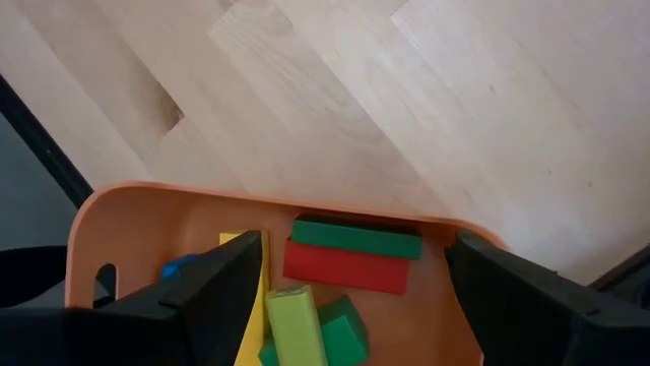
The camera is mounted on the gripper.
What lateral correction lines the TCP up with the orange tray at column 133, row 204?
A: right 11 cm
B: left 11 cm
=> B
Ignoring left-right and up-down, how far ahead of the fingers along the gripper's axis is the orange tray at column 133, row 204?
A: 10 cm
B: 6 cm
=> B
